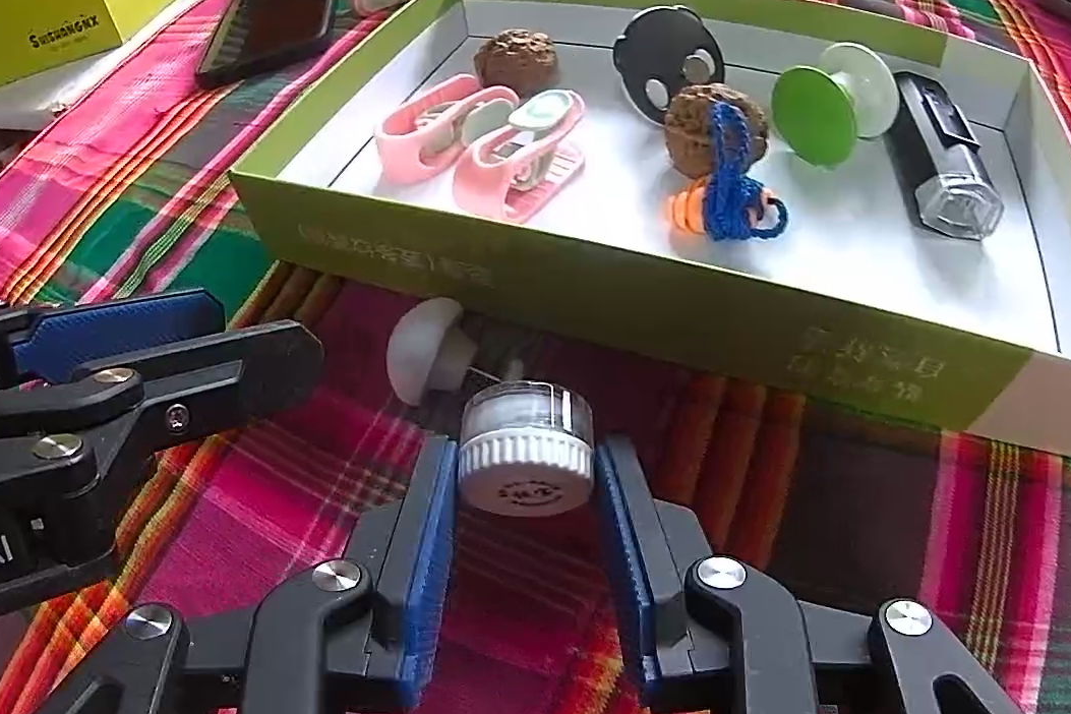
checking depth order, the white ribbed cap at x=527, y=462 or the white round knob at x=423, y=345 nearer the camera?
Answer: It looks like the white ribbed cap is nearer.
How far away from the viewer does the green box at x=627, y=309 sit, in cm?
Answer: Approximately 13.7 cm.
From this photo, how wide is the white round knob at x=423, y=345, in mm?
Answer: Roughly 20 mm.
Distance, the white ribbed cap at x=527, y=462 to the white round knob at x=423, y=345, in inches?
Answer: Roughly 1.5 in in a straight line.
